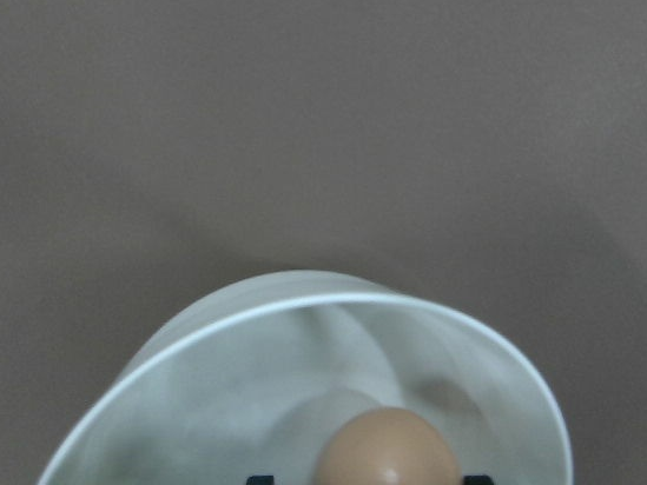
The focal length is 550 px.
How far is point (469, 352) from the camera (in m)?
0.162
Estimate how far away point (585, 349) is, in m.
0.171
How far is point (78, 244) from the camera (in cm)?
15.2
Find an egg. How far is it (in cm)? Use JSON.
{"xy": [385, 446], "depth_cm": 14.3}
